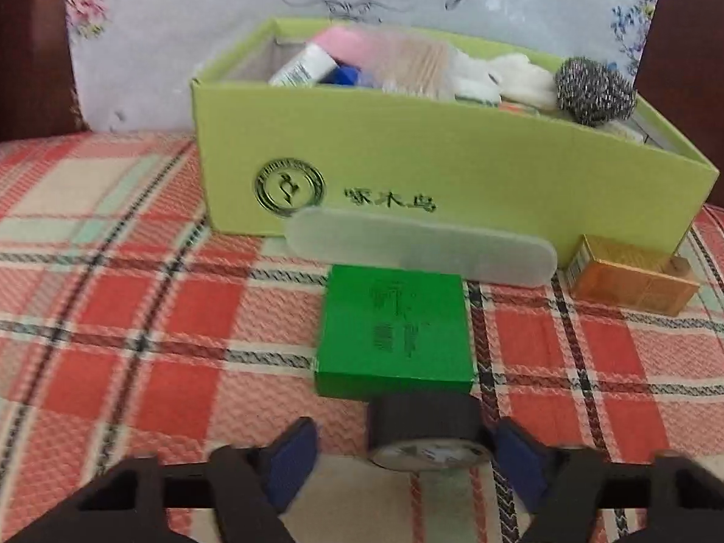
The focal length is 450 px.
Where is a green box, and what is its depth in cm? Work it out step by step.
Position in the image: (396, 330)
Edge pixels: (322, 330), (469, 342)
Span in the image = √((469 − 322)² + (342 − 330)²) = 147 px
Actual span ≈ 5.9 cm
Depth = focal length × actual span / span in the image = 450 × 5.9 / 147 = 18.1 cm
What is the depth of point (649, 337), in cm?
23.3
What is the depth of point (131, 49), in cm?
27.2
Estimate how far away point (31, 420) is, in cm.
14.0
